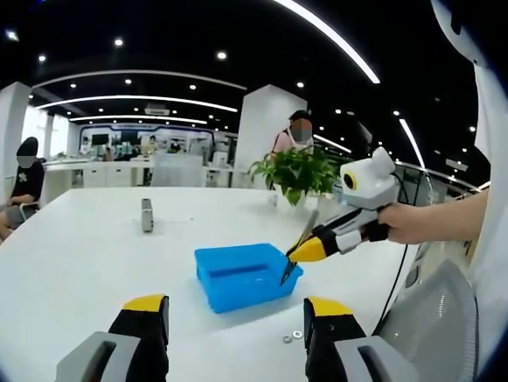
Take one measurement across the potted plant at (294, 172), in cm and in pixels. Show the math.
Actual size ≈ 21.4 cm
Edges: (286, 150), (304, 196)
Apparent size = √((304 - 286)² + (196 - 150)²) = 49 px
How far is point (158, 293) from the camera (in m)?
0.267
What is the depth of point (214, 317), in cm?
24.0
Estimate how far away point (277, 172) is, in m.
0.765
